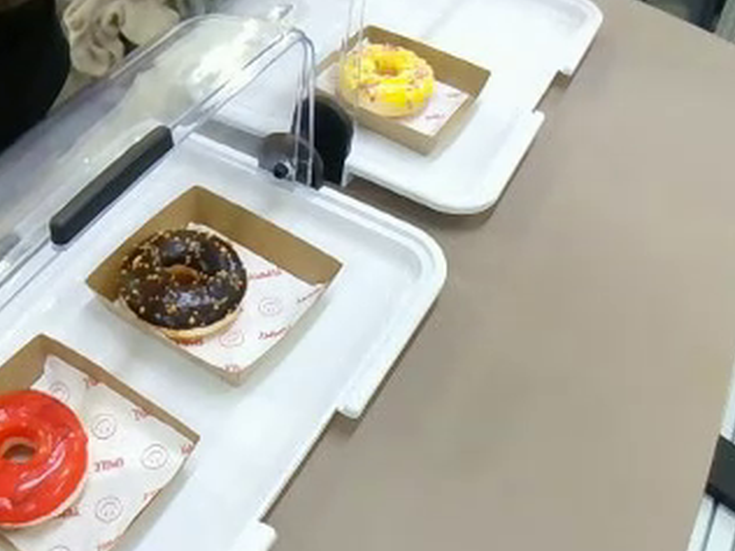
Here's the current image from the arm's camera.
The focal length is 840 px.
**Question:** the chocolate donut at (184, 280), width
In cm, please.
**Answer:** roughly 8.8 cm

**Question:** hey which is further back, the yellow donut at (387, 77) or the red-glazed donut at (19, 447)
**Answer:** the yellow donut

**Question:** Find the real distance, not the image one, between the chocolate donut at (184, 280) and the red-glazed donut at (19, 447). In cm, please.
**Answer:** roughly 17.1 cm

